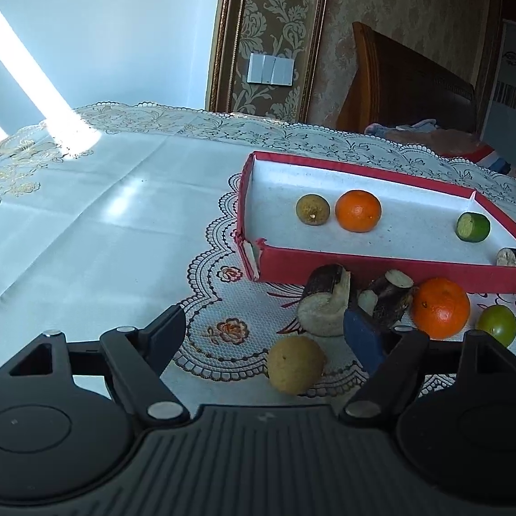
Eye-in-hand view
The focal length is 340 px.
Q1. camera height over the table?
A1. About 145 millimeters

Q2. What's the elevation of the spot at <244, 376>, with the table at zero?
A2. About 0 millimeters

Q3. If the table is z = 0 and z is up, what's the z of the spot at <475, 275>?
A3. About 24 millimeters

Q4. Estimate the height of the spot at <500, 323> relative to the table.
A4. About 24 millimeters

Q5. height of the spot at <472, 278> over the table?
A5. About 21 millimeters

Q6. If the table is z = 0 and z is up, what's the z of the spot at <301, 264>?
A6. About 24 millimeters

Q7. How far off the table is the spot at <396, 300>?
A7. About 29 millimeters

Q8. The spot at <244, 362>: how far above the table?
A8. About 0 millimeters

